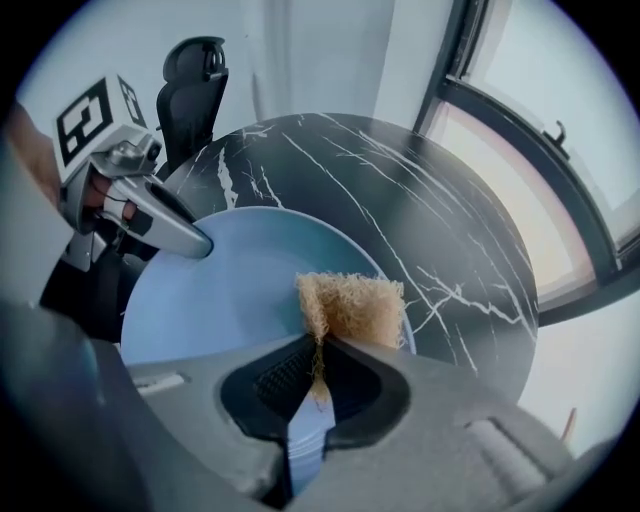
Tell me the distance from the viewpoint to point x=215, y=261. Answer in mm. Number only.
134
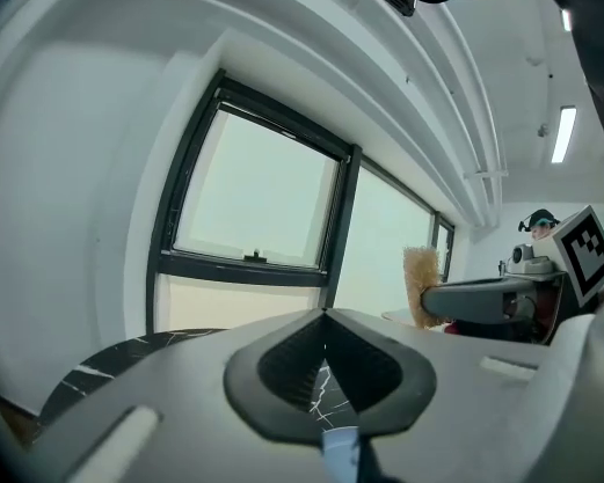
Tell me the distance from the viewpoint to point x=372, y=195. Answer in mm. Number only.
1311
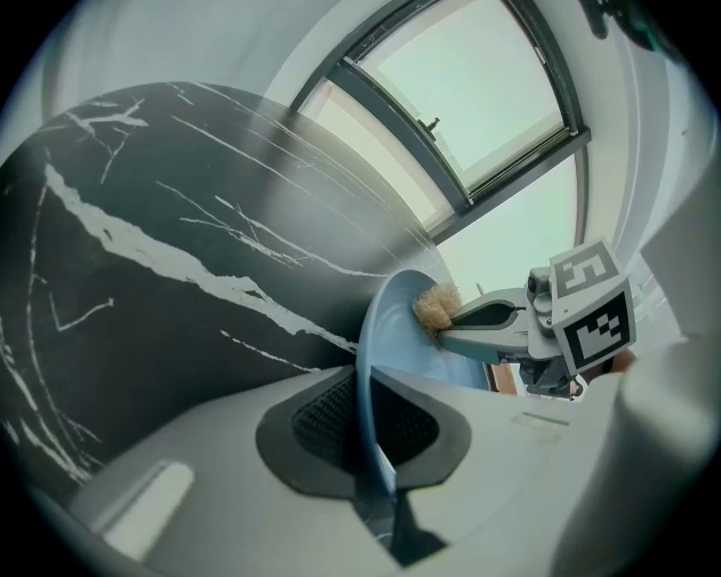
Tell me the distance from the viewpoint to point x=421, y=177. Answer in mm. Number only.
721
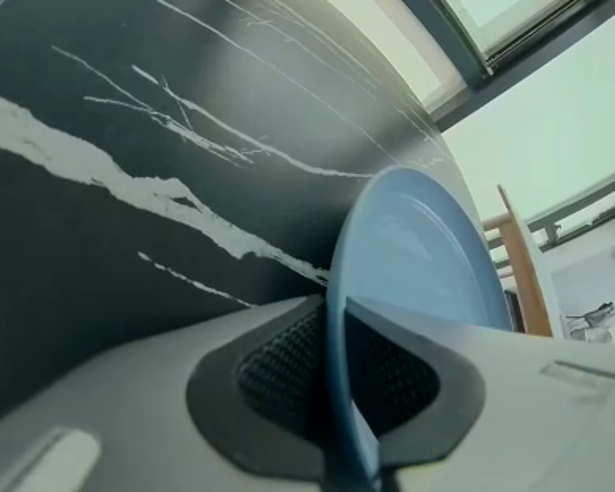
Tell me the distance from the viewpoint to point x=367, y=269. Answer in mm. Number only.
146
